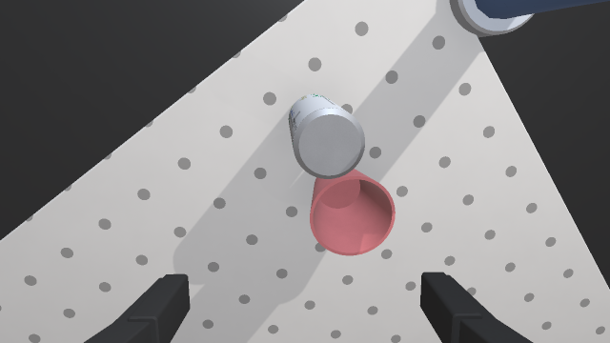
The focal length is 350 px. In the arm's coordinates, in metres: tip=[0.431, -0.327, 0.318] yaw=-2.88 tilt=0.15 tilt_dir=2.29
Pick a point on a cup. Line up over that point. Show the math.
Cup: pixel (351, 213)
Where the gripper would land: (287, 140)
Gap right in the image ≈ 0.069 m
Gap up in the image ≈ -0.081 m
Image right, in the arm's axes = (cos(yaw), sin(yaw)) = (cos(-2.88), sin(-2.88)) = (-0.966, -0.259)
Image up, in the arm's axes = (-sin(yaw), cos(yaw)) = (0.259, -0.966)
Move = gap right · image right + gap up · image up = 0.069 · (-0.966, -0.259) + (-0.081) · (0.259, -0.966) = (-0.088, 0.060) m
Goal = tip + move = (0.431, -0.327) + (-0.088, 0.060) = (0.343, -0.267) m
Length of the move = √((-0.088)² + 0.060²) = 0.107 m
Lined up to begin with (within 0.02 m)? 0.107 ≥ 0.02, so no
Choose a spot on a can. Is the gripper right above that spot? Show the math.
Can: pixel (325, 137)
Where the gripper would land: (287, 140)
Gap right in the image ≈ 0.024 m
Gap up in the image ≈ 0.029 m
Image right, in the arm's axes = (cos(yaw), sin(yaw)) = (cos(-2.88), sin(-2.88)) = (-0.966, -0.259)
Image up, in the arm's axes = (-sin(yaw), cos(yaw)) = (0.259, -0.966)
Move = gap right · image right + gap up · image up = 0.024 · (-0.966, -0.259) + 0.029 · (0.259, -0.966) = (-0.016, -0.034) m
Goal = tip + move = (0.431, -0.327) + (-0.016, -0.034) = (0.415, -0.361) m
Length of the move = √((-0.016)² + (-0.034)²) = 0.038 m
Lined up (within 0.02 m)? 0.038 ≥ 0.02, so no
